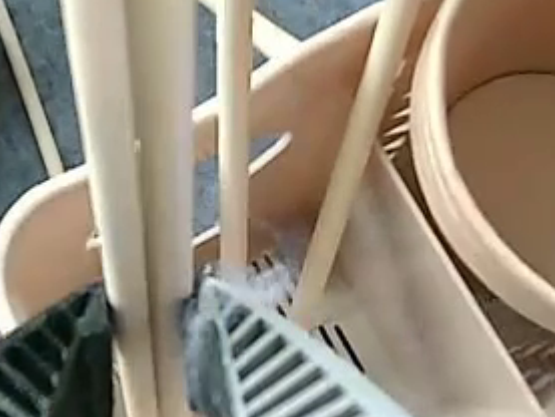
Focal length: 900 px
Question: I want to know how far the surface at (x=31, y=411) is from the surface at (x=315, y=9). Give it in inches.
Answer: About 9.6 inches.

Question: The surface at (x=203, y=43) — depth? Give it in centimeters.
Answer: About 32.4 centimeters.

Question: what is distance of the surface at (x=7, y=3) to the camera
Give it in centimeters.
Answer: About 32.3 centimeters.

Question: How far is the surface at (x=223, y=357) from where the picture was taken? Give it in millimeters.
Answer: About 114 millimeters.

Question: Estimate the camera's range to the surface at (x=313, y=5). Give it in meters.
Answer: About 0.326 meters.

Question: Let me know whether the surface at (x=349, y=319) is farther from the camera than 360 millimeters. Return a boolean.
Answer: False

